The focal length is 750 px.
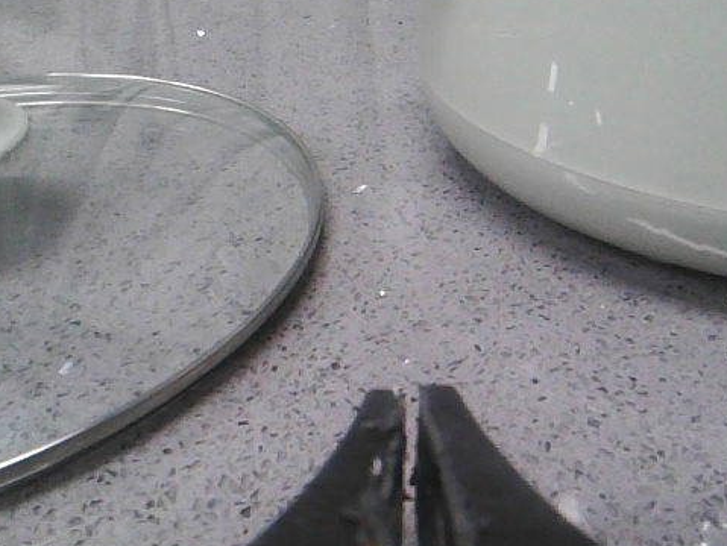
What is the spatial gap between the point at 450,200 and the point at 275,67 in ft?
0.531

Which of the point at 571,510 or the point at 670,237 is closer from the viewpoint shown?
the point at 571,510

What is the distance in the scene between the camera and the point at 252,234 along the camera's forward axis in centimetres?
25.4

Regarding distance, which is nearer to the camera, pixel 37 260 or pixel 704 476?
pixel 704 476

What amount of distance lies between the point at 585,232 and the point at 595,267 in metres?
0.013

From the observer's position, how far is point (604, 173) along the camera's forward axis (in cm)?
19.6

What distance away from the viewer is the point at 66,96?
0.359 metres

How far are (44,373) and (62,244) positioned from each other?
64mm

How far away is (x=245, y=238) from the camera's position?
0.251 m

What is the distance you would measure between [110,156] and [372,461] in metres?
0.245

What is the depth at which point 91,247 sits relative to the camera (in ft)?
0.821

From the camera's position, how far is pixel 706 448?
0.170 m

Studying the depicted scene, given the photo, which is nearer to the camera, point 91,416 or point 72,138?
point 91,416

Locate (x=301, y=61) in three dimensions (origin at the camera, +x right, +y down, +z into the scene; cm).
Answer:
(-3.2, -11.0, 39.1)

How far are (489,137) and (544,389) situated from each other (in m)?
0.078

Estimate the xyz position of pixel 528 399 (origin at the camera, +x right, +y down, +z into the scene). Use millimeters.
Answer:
(41, 32, 185)

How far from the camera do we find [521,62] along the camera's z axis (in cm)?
20.1

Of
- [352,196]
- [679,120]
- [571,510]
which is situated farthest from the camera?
[352,196]

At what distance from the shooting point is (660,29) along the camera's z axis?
0.172 metres

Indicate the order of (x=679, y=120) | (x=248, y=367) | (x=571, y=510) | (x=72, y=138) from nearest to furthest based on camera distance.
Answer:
(x=571, y=510)
(x=679, y=120)
(x=248, y=367)
(x=72, y=138)

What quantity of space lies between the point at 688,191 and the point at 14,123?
209mm

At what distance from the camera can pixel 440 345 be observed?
20.4 centimetres

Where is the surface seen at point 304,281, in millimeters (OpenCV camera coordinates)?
(-18, 3, 231)
